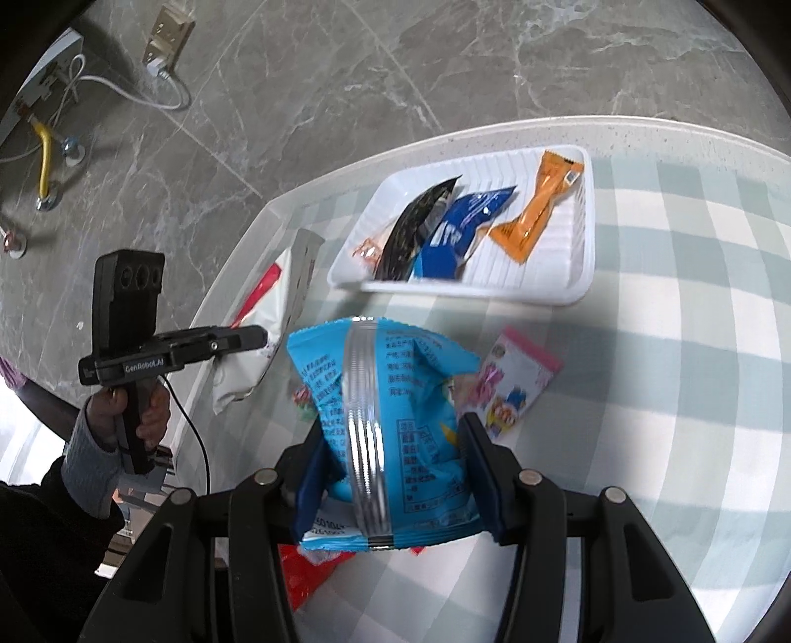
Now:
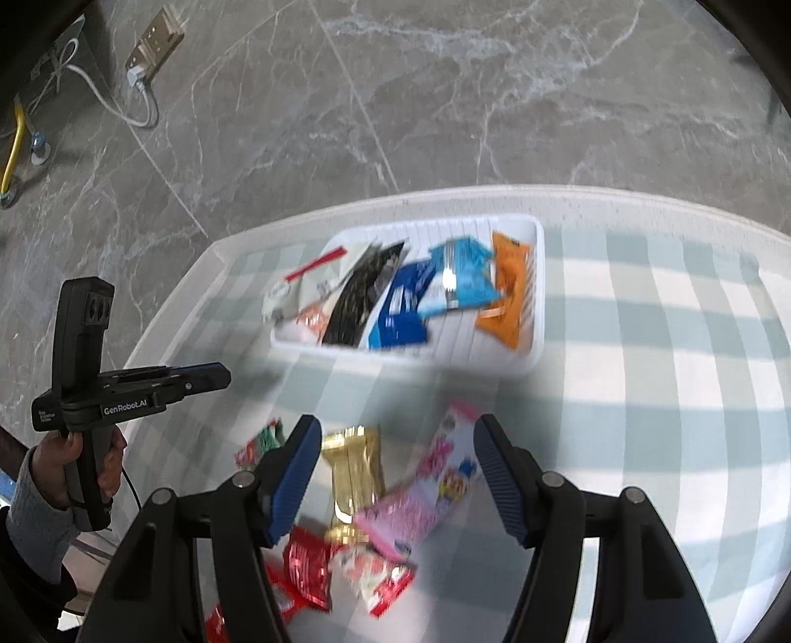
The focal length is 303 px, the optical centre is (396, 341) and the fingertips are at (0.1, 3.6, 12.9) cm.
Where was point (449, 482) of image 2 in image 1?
[497, 412]
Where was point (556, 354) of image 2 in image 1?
[609, 283]
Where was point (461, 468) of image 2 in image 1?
[510, 398]
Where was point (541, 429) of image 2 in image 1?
[595, 361]
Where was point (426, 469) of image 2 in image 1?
[475, 397]
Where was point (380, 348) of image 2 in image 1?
[427, 281]
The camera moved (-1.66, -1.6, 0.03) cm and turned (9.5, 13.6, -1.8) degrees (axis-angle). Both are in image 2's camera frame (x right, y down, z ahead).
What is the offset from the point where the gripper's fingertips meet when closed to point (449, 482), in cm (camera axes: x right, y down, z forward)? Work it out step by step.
Same point in image 1: (497, 412)
Lens distortion: small
With the camera's turn undone = (497, 412) rotated by (-9.5, -13.6, 1.8) degrees = (422, 465)
Parallax in x = 422 - 449 = -27 px
Pixels from centre = 422 - 396 = 26 px
Depth = (focal length · move right - pixels from centre · move ahead) / parallax = (303 · (-1.66) - 26 · 0.03) / (-27) = (-502.98 - 0.78) / (-27) = -503.76 / (-27) = 18.7 cm
Right of the camera ≈ 3.6 cm
Down from the camera ≈ 9.5 cm
Offset = (right, down, depth) - fingertips = (3.6, 9.5, 18.7) - (0.1, 3.6, 12.9) = (3.5, 5.9, 5.8) cm
If I closed now, would that point be between the fingertips? no
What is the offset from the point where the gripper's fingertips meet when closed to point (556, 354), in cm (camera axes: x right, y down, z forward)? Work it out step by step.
Same point in image 1: (609, 283)
Lens distortion: too large to triangulate
Depth by eye ≈ 22.6 cm
Right of the camera ≈ 13.3 cm
Down from the camera ≈ 1.1 cm
Offset = (right, down, depth) - fingertips = (13.3, 1.1, 22.6) - (0.1, 3.6, 12.9) = (13.2, -2.5, 9.7) cm
If I closed now, would that point be between the fingertips? no
